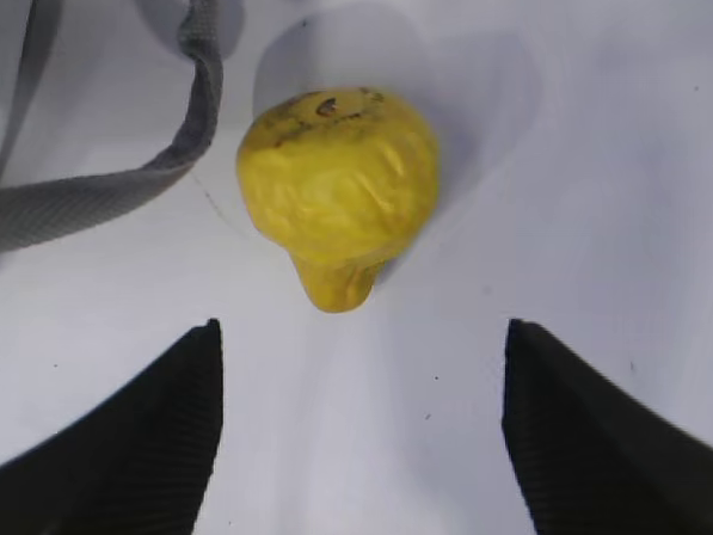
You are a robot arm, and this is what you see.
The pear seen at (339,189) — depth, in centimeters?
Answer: About 18.7 cm from the camera.
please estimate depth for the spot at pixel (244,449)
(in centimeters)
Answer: Around 29.5 cm.
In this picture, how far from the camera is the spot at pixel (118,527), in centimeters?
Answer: 7.4 cm from the camera.
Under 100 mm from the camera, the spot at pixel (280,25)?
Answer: no
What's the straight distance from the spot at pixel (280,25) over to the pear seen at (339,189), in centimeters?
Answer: Around 11.1 cm.
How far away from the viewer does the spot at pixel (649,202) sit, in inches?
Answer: The camera is 9.6 in from the spot at pixel (649,202).
